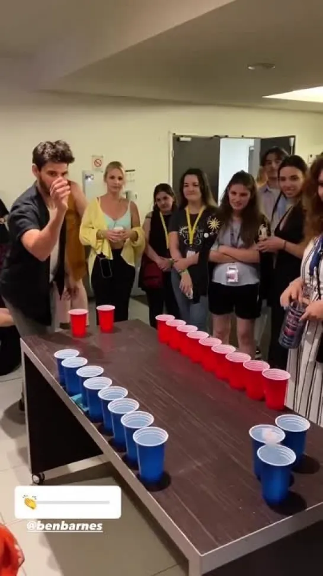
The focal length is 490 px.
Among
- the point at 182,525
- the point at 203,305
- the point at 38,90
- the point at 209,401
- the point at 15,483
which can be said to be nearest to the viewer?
the point at 182,525

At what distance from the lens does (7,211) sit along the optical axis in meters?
4.43

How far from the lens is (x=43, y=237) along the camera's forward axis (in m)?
1.96

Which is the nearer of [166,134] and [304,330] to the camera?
[304,330]

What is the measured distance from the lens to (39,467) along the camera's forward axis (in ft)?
7.29

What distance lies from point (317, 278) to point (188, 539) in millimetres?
1187

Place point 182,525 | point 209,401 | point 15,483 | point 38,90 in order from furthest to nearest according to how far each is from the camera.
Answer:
point 38,90
point 15,483
point 209,401
point 182,525

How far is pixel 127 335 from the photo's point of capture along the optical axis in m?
2.07

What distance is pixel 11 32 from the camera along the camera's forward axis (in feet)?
11.6

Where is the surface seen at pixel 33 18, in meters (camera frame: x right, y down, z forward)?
(-0.85, -1.78, 3.21)

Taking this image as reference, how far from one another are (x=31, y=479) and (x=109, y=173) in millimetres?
2097

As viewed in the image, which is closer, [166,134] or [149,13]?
[149,13]

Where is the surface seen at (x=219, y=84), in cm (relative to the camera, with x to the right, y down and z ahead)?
(49, -173, 412)

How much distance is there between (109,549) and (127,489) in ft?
1.23

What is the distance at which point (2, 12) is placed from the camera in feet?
10.1

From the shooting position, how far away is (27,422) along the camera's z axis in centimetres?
216

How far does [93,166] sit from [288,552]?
4.42m

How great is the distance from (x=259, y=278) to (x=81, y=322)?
1.30 meters

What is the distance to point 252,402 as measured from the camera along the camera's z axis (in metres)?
1.45

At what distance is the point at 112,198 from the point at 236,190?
3.36ft

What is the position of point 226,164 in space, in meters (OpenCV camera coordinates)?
(0.82, -1.56, 6.14)

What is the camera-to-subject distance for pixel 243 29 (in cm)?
248
